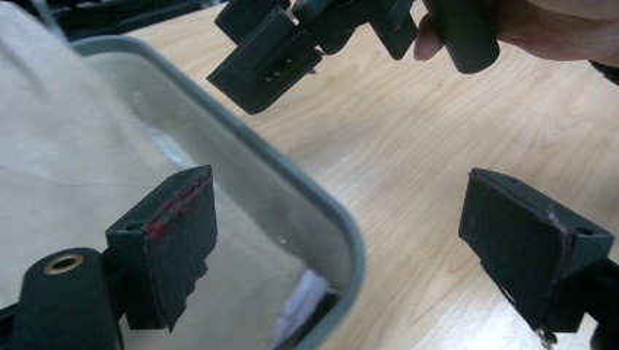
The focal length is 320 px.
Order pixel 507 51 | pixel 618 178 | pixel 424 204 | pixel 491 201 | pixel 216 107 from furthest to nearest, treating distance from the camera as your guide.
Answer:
pixel 507 51
pixel 618 178
pixel 424 204
pixel 216 107
pixel 491 201

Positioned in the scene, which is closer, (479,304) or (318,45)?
(318,45)

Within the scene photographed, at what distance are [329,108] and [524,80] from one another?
0.258 meters

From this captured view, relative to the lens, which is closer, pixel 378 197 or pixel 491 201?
pixel 491 201

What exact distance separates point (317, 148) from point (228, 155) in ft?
0.357

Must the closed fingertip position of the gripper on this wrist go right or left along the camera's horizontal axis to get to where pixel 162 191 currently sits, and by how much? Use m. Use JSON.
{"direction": "left", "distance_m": 0.048}

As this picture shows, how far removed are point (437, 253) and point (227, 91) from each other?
0.636ft

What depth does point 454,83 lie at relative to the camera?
381 mm

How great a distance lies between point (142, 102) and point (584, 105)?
18.78 inches

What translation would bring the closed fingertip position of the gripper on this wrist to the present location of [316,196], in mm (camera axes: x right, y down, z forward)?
(-6, 3, 46)

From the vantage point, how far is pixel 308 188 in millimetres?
162

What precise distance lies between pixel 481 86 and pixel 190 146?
13.33 inches

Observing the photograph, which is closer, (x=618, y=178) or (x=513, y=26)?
(x=513, y=26)

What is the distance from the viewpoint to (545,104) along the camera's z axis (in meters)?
0.364

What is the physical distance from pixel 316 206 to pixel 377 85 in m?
0.255

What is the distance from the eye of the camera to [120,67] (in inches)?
10.02

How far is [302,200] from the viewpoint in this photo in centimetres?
16.9

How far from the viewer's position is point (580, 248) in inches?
2.48

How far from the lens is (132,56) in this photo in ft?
0.813

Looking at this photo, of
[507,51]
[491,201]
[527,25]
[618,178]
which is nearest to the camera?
[491,201]

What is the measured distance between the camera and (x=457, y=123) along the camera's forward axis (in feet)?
1.101

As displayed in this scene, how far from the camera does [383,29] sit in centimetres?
10.2

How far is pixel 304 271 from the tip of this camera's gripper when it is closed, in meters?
0.063

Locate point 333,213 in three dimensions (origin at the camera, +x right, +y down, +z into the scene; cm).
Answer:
(1.1, 1.8, 15.3)

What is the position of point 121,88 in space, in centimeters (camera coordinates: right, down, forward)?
(-15.9, -7.4, 26.6)

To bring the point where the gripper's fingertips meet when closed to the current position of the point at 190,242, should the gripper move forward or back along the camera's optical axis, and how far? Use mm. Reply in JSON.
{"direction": "back", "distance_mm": 32}

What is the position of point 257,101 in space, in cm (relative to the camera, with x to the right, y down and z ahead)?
(-2.1, -2.9, 12.5)
